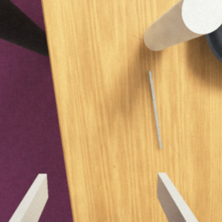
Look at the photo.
Query: Find which of pixel (x=96, y=3) and the cylinder at pixel (x=185, y=22) lies farther from the camera. Answer in a sentence.
Result: It's pixel (x=96, y=3).
Query: What's the z-distance of pixel (x=30, y=136) from the camera? Tell me briefly.
Result: 1.017 m from the camera.
Query: distance from camera to pixel (x=55, y=58)? Tell me briefly.
Result: 0.200 m from the camera.
Query: What's the z-distance of pixel (x=36, y=168) from the camera? Answer in a sentence.
Result: It's roughly 1.051 m from the lens.
Query: If you stretched a string from pixel (x=5, y=97) straight to the cylinder at pixel (x=185, y=22), how long would it be? Answer in a sentence.
Result: That's roughly 1.021 m.
